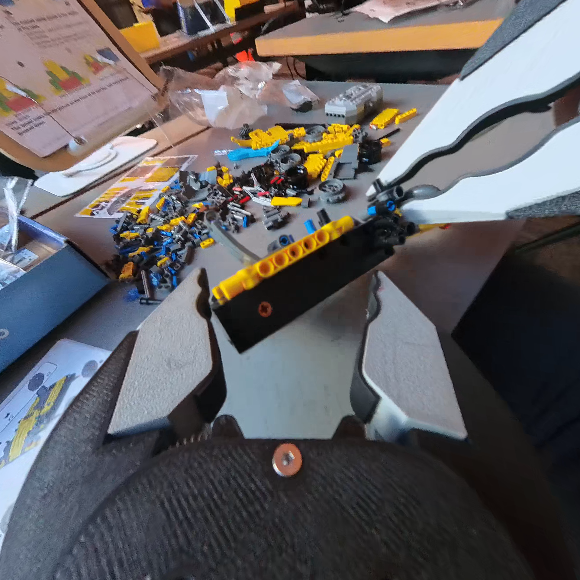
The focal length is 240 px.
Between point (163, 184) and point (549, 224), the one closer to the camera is point (163, 184).
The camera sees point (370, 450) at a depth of 51 millimetres.
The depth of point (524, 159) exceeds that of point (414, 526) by 61 millimetres.
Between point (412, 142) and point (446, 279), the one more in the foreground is point (412, 142).
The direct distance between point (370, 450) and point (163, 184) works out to 470 millimetres.
